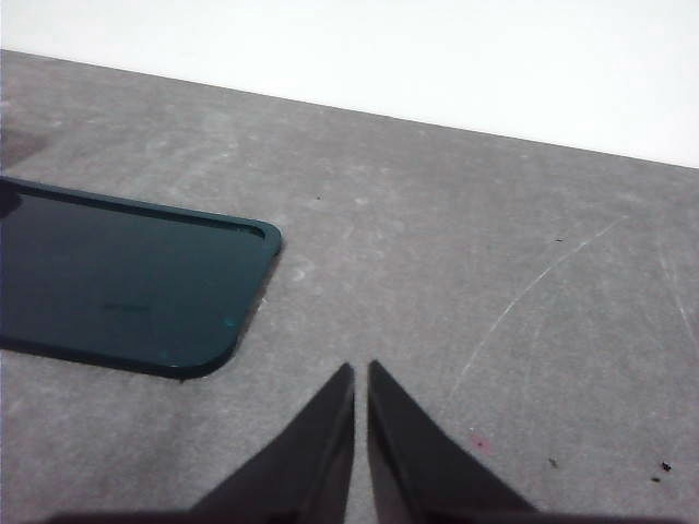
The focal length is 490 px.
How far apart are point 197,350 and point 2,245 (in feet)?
0.551

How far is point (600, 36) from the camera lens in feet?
2.007

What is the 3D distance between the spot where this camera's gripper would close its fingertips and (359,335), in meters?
0.186

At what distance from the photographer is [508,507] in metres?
0.066

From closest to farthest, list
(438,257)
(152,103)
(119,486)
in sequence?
(119,486), (438,257), (152,103)

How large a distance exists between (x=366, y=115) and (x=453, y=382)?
1.615ft

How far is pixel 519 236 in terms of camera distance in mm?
452

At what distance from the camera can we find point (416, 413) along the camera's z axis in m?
0.095

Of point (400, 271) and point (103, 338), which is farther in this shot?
point (400, 271)

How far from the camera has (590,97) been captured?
0.652 meters

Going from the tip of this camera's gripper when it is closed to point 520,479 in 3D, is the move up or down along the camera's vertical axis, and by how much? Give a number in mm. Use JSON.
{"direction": "down", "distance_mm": 76}

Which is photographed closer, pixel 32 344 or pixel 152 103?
pixel 32 344

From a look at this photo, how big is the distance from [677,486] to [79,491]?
28.1cm

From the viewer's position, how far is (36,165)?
43.3cm

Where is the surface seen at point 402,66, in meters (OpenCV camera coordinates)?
(0.059, -0.260, 0.659)

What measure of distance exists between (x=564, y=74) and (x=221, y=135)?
0.440 meters

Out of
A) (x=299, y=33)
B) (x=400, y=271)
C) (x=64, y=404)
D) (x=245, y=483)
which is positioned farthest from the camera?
(x=299, y=33)

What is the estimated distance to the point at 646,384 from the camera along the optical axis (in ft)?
1.011

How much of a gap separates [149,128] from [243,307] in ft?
1.077

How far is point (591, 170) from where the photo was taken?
0.629 metres

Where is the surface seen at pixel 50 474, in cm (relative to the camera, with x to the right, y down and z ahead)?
(-13.0, 9.1, 20.9)

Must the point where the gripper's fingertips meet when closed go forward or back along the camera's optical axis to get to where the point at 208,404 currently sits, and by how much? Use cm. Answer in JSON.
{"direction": "forward", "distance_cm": 12.7}

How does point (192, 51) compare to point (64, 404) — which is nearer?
point (64, 404)

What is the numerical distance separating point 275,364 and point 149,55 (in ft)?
1.936

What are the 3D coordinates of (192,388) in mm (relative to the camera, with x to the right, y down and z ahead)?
(-86, 66, 257)

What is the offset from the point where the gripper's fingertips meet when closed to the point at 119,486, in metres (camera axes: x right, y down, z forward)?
(-0.102, 0.066, 0.086)

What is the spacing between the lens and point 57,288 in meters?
0.301
